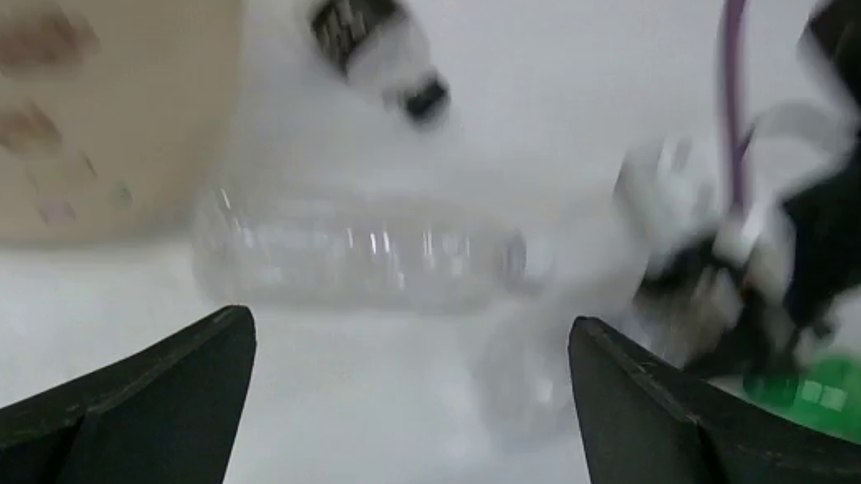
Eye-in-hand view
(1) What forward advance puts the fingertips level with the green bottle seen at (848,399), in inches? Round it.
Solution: ~4in.
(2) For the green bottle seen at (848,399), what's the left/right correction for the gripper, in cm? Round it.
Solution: 27cm right.
